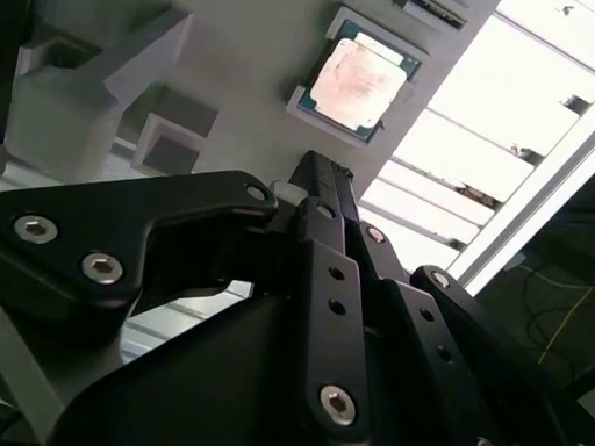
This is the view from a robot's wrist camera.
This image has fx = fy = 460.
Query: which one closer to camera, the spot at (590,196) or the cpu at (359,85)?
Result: the cpu at (359,85)
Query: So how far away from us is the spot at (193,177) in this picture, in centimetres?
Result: 10.9 centimetres
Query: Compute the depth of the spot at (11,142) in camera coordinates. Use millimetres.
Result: 138 millimetres
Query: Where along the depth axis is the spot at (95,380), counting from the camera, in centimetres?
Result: 6.8 centimetres
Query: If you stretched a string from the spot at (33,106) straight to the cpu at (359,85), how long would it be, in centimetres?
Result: 16.8 centimetres
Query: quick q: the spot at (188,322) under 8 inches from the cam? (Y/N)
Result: N
